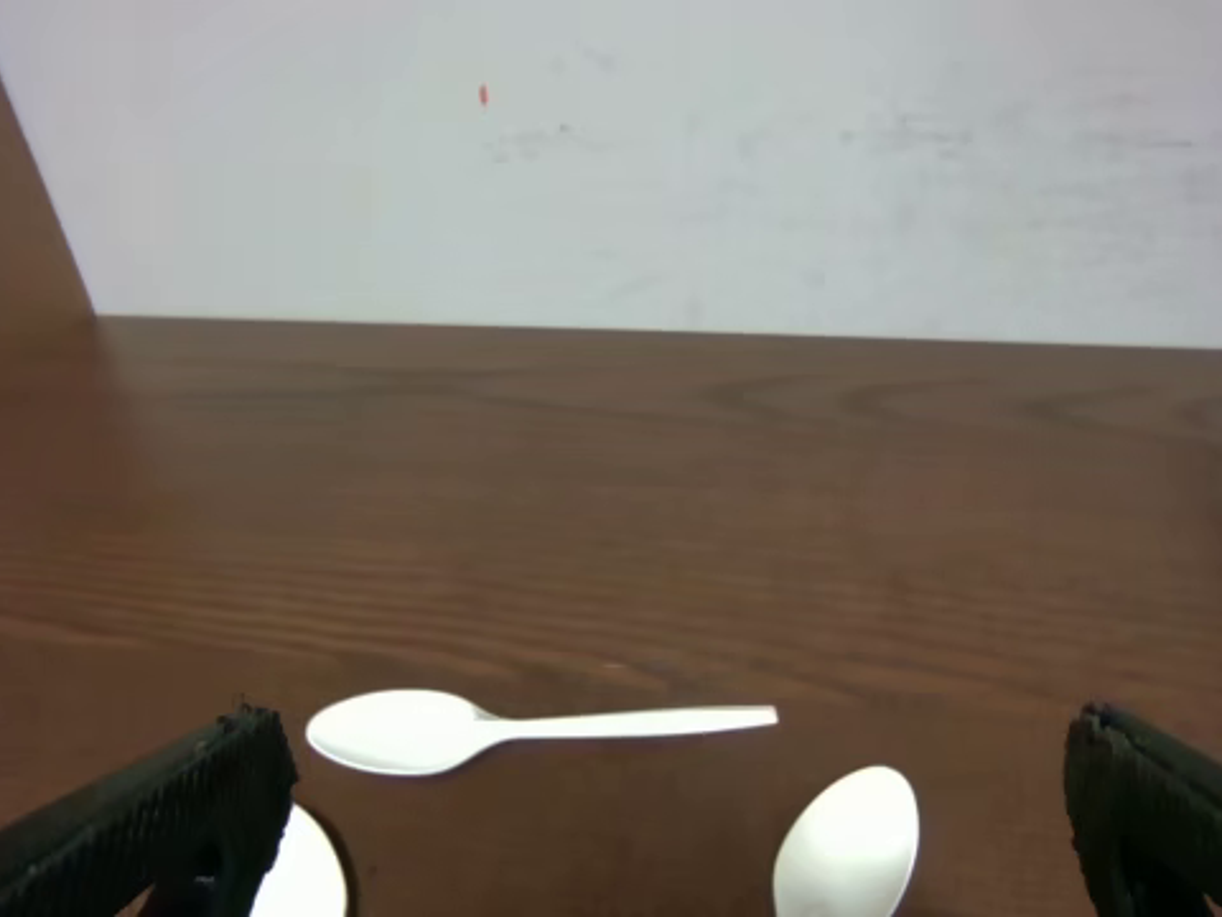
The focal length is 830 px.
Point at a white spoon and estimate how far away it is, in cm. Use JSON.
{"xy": [411, 734], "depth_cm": 29.5}
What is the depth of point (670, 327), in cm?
61.0
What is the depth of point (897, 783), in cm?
26.7
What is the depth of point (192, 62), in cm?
54.8
